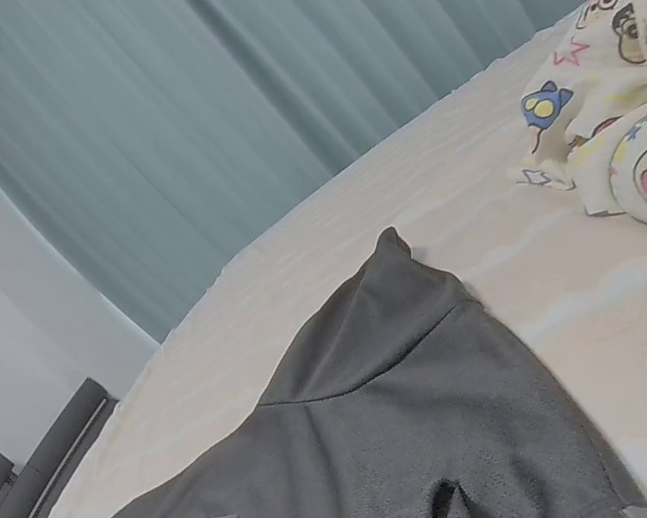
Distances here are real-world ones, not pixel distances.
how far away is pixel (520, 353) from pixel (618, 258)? 6.6 cm
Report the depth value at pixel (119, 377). 234.3 cm
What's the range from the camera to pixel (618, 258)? 15.0 cm
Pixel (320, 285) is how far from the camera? 44.6 cm
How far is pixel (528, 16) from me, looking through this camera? 118.4 cm
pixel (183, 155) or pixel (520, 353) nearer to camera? pixel (520, 353)
